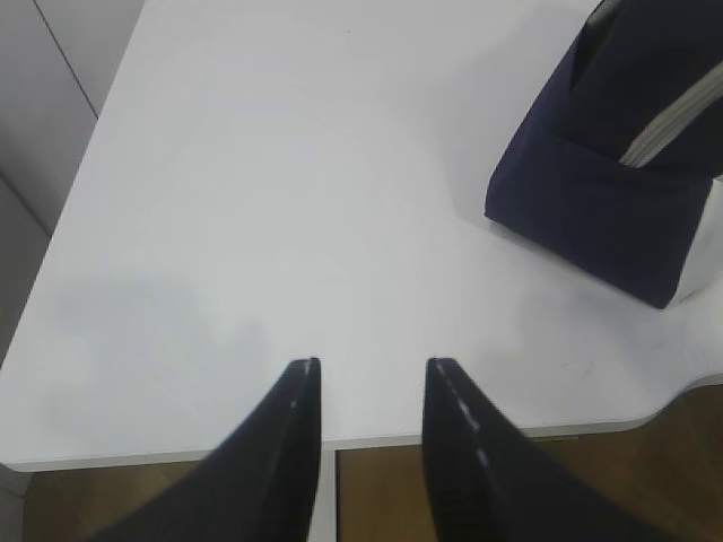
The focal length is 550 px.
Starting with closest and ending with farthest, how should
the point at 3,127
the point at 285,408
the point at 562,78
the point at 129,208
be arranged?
the point at 285,408 → the point at 562,78 → the point at 129,208 → the point at 3,127

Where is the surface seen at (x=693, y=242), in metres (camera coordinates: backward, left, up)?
(-0.335, -0.198, 0.006)

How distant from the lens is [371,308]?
0.378 meters

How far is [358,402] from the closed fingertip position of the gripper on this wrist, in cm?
22.6

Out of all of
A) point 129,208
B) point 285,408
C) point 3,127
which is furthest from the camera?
point 3,127

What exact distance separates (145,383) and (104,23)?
56.7 centimetres

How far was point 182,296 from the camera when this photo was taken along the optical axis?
0.391 meters

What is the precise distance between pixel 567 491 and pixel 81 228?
17.29 inches

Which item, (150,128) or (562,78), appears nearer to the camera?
(562,78)

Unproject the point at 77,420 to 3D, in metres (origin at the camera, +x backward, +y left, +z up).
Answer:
(-0.338, 0.171, -0.101)

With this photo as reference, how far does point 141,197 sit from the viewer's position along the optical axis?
0.453 m

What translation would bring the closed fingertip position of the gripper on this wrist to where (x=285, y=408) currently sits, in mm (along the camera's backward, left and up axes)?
(27, 15, 6)

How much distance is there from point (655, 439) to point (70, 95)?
3.901ft

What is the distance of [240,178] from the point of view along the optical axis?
46.1 centimetres

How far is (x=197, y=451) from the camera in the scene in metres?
0.324

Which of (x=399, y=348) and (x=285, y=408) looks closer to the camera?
(x=285, y=408)

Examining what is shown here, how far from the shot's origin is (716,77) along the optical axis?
25.4 cm

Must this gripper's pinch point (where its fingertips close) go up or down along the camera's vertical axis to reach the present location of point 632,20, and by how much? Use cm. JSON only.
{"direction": "up", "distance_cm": 13.6}

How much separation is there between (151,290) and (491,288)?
0.239 metres

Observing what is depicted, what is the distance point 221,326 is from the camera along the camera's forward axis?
37.4 centimetres

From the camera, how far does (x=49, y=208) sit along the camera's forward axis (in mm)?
977

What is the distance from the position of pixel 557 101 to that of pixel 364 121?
0.226m

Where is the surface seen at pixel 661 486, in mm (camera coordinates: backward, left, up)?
(-1038, -555, -433)

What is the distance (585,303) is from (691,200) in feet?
0.305

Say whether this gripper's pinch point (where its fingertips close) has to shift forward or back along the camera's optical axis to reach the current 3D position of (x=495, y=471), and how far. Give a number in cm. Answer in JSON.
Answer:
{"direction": "back", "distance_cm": 4.5}

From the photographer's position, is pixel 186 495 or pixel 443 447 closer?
pixel 186 495

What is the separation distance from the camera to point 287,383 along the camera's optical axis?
0.102 metres
